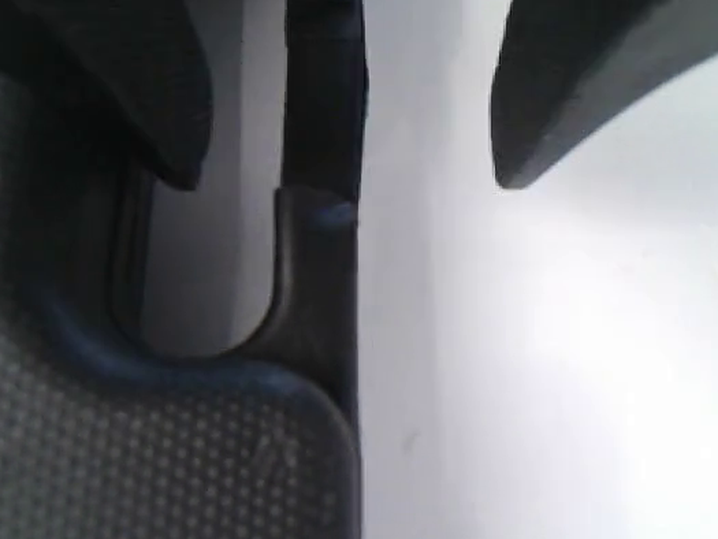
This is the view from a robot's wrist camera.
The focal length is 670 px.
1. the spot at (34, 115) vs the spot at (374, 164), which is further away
spot at (374, 164)
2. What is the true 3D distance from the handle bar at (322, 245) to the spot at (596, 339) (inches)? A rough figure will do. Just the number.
3
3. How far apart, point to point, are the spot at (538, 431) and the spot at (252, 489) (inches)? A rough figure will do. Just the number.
3
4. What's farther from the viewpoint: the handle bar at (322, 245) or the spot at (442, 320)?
spot at (442, 320)
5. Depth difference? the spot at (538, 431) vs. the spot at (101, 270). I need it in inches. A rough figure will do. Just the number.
2
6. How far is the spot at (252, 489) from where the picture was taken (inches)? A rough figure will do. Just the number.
3
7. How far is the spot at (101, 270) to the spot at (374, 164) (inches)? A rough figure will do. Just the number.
3
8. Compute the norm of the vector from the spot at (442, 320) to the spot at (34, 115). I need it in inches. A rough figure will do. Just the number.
4
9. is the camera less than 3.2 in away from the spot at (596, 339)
Nope.
